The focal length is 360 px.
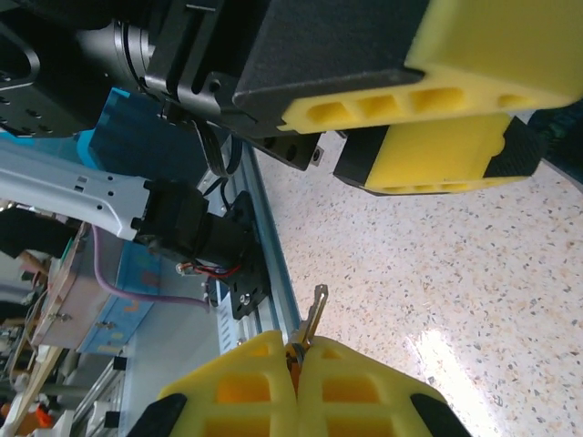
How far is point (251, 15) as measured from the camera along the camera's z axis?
89mm

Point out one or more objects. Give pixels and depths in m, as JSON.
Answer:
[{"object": "key", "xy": [315, 313], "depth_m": 0.095}]

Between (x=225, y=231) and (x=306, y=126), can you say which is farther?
(x=225, y=231)

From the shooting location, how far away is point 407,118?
78 mm

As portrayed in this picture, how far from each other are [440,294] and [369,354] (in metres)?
0.074

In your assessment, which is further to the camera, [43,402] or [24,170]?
[43,402]

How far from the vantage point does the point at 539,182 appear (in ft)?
0.717

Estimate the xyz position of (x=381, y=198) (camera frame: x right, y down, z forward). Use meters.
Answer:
(0.080, -0.022, 0.323)

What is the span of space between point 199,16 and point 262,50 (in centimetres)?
3.3

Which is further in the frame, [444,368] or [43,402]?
[43,402]

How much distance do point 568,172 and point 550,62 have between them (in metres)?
0.104

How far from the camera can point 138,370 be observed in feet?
2.249

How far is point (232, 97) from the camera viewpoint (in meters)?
0.081

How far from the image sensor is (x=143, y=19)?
13.8 cm

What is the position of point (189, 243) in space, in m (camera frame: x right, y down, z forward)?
(-0.118, 0.025, 0.411)

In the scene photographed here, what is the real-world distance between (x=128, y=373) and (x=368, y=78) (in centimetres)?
82.0

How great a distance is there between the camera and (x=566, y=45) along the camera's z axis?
0.198ft

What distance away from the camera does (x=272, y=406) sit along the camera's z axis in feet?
0.198
